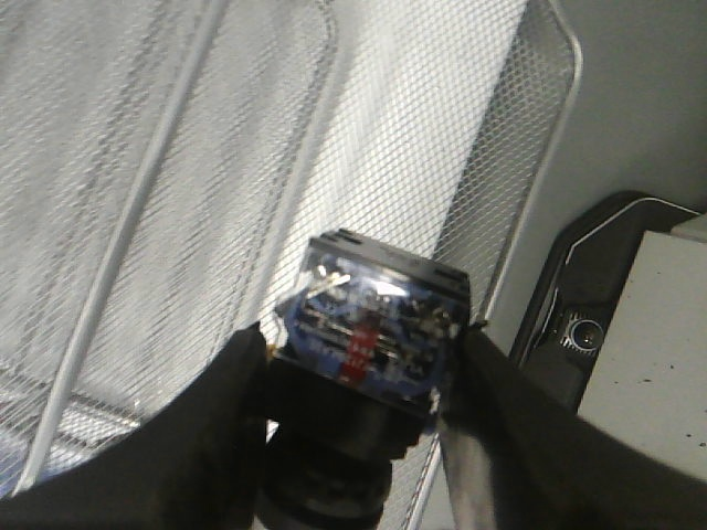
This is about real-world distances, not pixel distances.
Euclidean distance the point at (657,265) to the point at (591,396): 221 mm
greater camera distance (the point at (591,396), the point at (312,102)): the point at (591,396)
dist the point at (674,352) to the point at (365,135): 591 mm
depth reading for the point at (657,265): 808 mm
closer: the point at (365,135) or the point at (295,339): the point at (295,339)
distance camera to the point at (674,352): 709 mm
